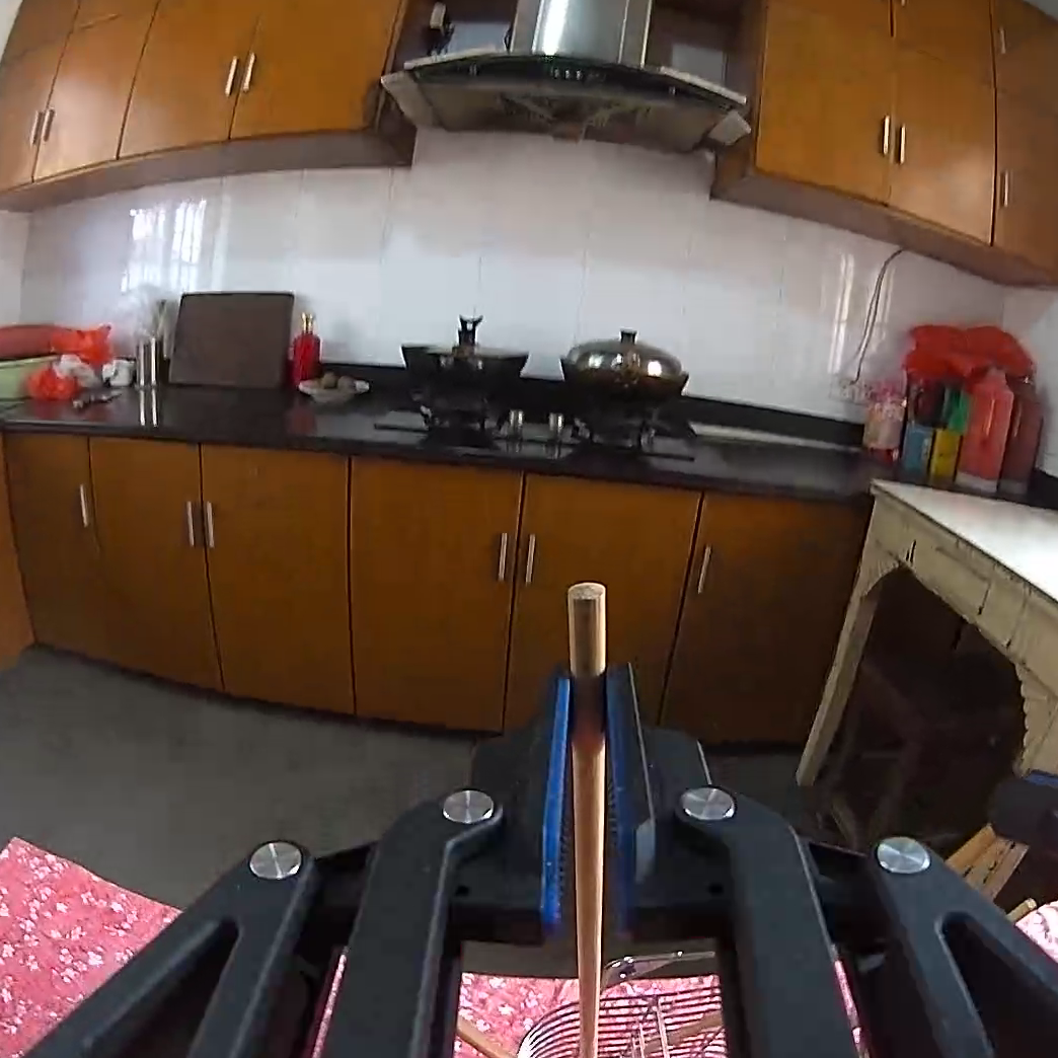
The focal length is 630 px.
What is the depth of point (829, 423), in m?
1.818
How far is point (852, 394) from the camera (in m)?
1.813
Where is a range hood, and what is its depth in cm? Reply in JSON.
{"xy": [572, 71], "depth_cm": 110.4}
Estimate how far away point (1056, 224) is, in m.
1.303
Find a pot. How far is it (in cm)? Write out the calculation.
Position in the image: (611, 369)
Edge pixels: (562, 357), (687, 372)
Span in the image = √((687 - 562)² + (372 - 357)²) = 126 px
Physical span ≈ 29.7 cm
Depth = focal length · physical span / span in the image = 630 · 29.7 / 126 = 148.5 cm
